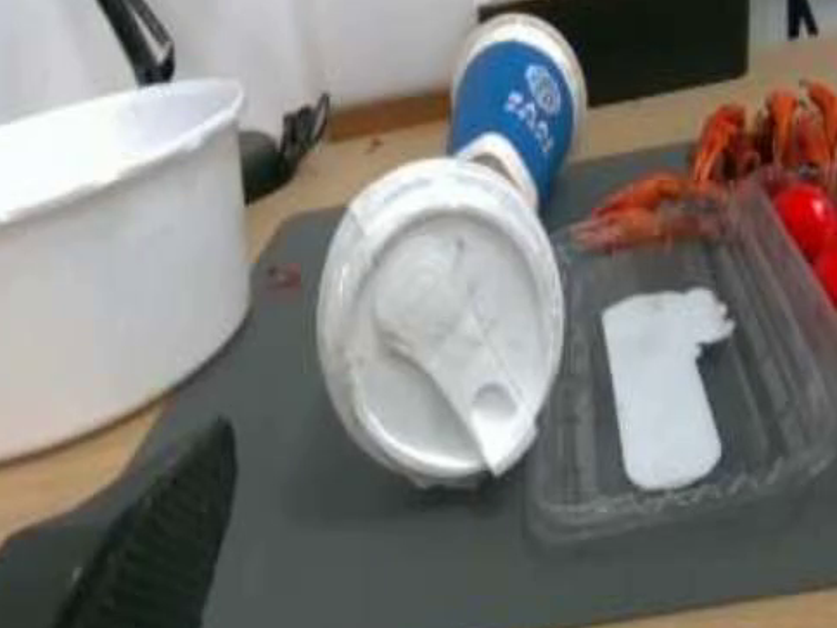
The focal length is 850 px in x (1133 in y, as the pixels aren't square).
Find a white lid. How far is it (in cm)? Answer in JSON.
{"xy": [441, 308], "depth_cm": 28.7}
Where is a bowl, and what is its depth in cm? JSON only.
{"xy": [26, 277], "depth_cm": 35.9}
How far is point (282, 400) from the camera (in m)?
0.395
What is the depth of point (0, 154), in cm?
52.5
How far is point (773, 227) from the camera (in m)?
0.367
